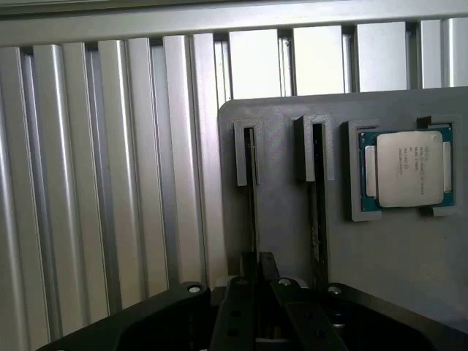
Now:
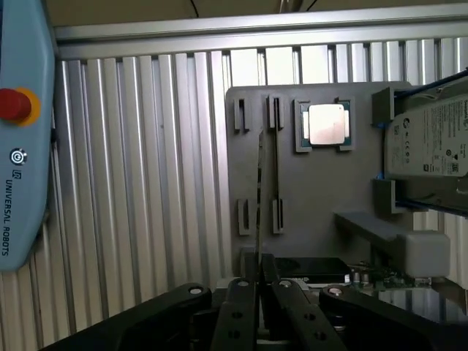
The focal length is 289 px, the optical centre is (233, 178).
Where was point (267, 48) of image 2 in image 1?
[296, 28]
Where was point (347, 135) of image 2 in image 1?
[448, 189]
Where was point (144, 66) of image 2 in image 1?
[71, 59]
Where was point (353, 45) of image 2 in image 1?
[452, 21]
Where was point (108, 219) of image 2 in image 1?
[16, 332]
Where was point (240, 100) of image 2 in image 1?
[247, 123]
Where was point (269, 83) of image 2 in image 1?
[300, 91]
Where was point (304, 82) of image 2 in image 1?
[363, 86]
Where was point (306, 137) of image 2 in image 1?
[370, 193]
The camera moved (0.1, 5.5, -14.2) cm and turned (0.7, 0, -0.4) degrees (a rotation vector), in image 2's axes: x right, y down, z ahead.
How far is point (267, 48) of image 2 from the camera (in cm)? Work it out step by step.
In image 1: (296, 28)
Lens distortion: small
With the camera's turn undone = (296, 28) rotated by (-0.7, 0, 0.4) degrees = (297, 33)
Disparity in x = 297 - 267 = 30 px
Pixels from centre = 297 - 233 = 64 px
Depth = (focal length * move right - pixels from centre * move ahead) / disparity = (289 * 0.1 - 64 * (-14.2)) / 30 = (28.9 - (-908.8)) / 30 = 937.7 / 30 = 31.3 cm
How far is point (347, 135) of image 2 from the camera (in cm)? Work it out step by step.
In image 1: (448, 189)
Lens distortion: small
With the camera's turn undone = (448, 189) rotated by (-0.7, 0, 0.4) degrees = (448, 194)
Disparity in x = 448 - 347 = 101 px
Pixels from centre = 448 - 233 = 215 px
Depth = (focal length * move right - pixels from centre * move ahead) / disparity = (289 * 0.1 - 215 * (-14.2)) / 101 = (28.9 - (-3053)) / 101 = 3081.9 / 101 = 30.5 cm
